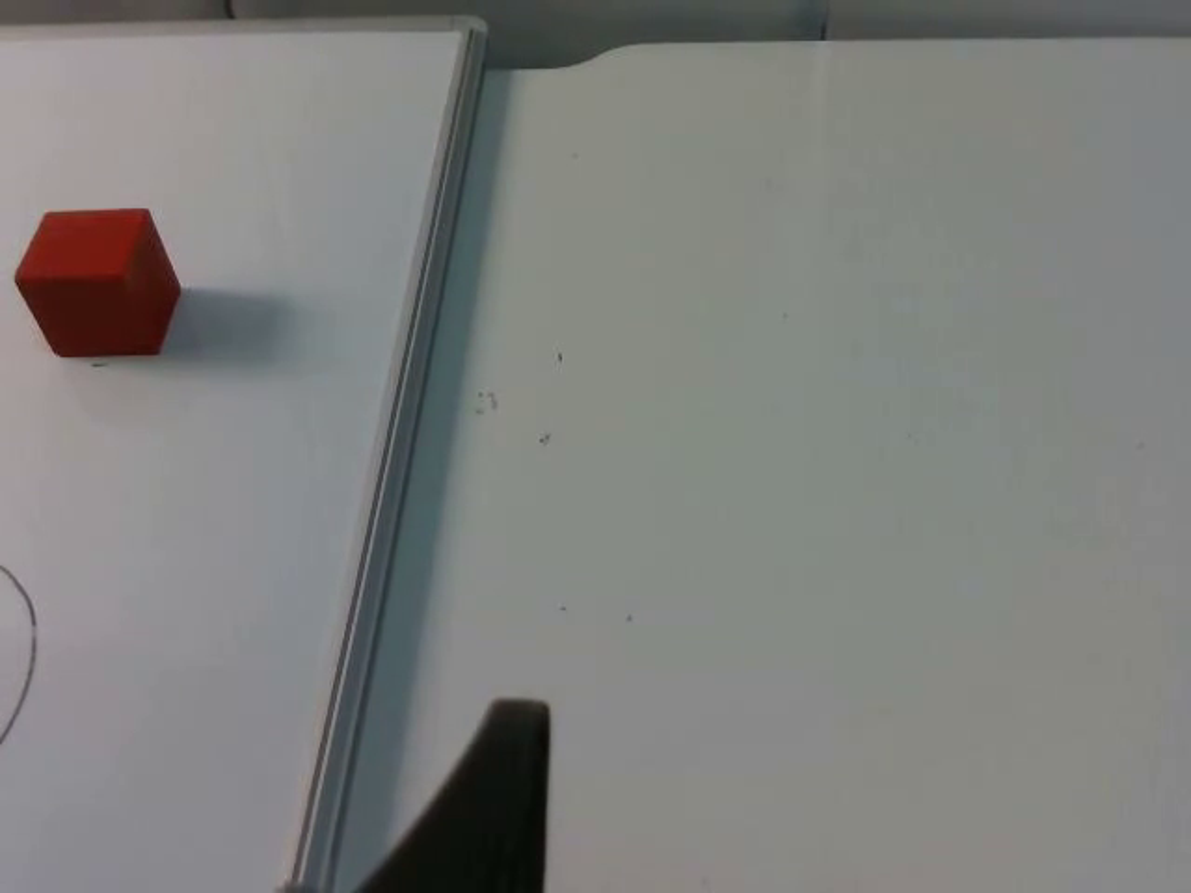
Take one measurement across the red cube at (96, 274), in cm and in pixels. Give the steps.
Actual size ≈ 6.6 cm
Endpoints: (95, 210), (99, 353)
Size in the image = sqrt((99 - 95)^2 + (353 - 210)^2) = 143 px
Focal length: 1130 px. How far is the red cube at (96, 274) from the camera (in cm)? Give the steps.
Depth = focal length * actual size / size in the image = 1130 * 6.6 / 143 = 52.2 cm
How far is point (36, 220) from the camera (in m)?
0.620
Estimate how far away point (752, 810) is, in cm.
40.1
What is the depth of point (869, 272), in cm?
58.0
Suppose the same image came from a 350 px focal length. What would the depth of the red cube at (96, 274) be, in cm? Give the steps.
Depth = focal length * actual size / size in the image = 350 * 6.6 / 143 = 16.2 cm
